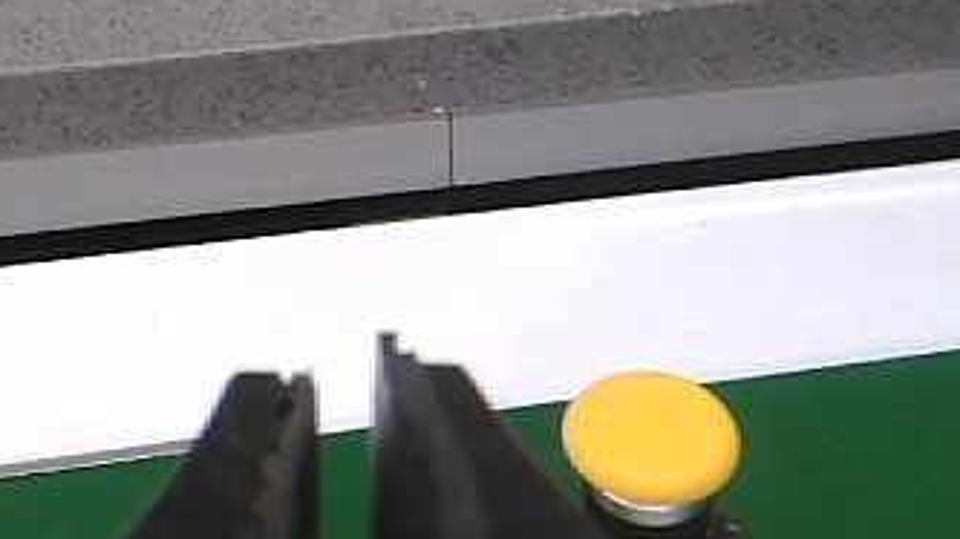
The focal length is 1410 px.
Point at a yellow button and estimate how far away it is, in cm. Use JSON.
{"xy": [647, 439], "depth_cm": 32.8}
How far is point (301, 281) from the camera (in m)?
0.594
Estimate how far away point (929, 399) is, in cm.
42.1
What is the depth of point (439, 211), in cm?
63.2
